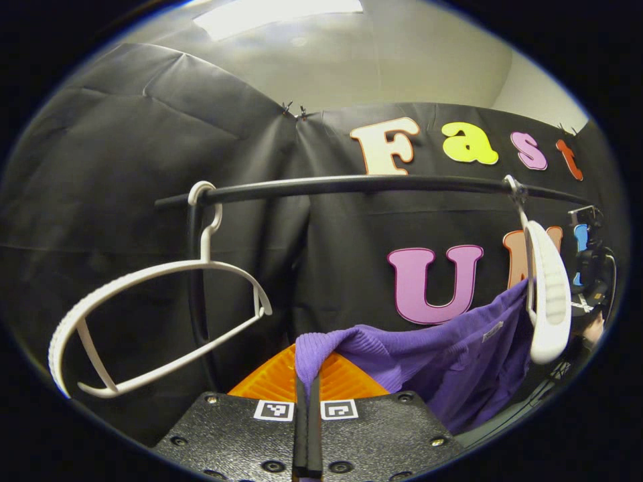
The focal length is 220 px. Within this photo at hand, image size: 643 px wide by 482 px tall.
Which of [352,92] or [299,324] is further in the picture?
[352,92]

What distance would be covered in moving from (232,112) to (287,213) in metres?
0.40

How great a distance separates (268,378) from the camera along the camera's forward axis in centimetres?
8.8

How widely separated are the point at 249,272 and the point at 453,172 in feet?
2.39

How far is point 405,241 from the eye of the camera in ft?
2.06

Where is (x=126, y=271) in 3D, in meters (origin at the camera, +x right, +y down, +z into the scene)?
(-0.319, 0.055, 0.239)

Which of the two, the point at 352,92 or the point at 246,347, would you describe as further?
the point at 352,92

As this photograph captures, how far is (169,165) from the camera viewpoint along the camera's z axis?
1.060 ft

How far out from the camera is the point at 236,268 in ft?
0.79

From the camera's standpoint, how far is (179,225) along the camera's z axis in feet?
1.15

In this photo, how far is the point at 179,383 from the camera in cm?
27.3

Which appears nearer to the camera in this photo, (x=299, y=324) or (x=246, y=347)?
(x=246, y=347)

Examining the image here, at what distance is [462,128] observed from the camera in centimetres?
58.4

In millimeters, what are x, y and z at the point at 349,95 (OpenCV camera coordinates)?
(156, -845, 851)

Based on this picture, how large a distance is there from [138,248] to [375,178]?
0.38 metres

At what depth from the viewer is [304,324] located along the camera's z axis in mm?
665

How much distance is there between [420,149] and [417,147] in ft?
0.05

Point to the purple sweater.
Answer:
(442, 361)
